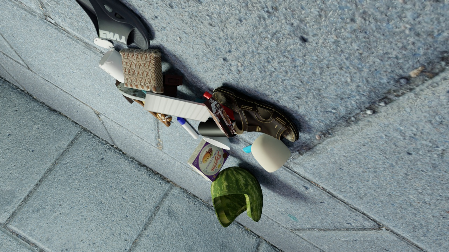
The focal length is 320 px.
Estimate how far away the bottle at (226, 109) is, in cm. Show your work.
Edge pixels: (204, 93), (234, 119)
Physical span across the view ≈ 12.2 cm
Span in the image = √((234 - 204)² + (119 - 93)²) = 40 px
Depth = focal length × physical span / span in the image = 320 × 12.2 / 40 = 97.6 cm
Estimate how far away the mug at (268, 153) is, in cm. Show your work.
Edge pixels: (257, 137), (283, 165)
Physical span across the view ≈ 11.7 cm
Span in the image = √((283 - 257)² + (165 - 137)²) = 38 px
Depth = focal length × physical span / span in the image = 320 × 11.7 / 38 = 98.5 cm
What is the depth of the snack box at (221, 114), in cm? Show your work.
Edge pixels: (206, 91), (232, 136)
Physical span across the view ≈ 15.1 cm
Span in the image = √((232 - 206)² + (136 - 91)²) = 52 px
Depth = focal length × physical span / span in the image = 320 × 15.1 / 52 = 92.9 cm
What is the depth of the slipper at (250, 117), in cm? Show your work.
Edge pixels: (213, 97), (299, 134)
Physical span across the view ≈ 25.6 cm
Span in the image = √((299 - 213)² + (134 - 97)²) = 94 px
Depth = focal length × physical span / span in the image = 320 × 25.6 / 94 = 87.1 cm
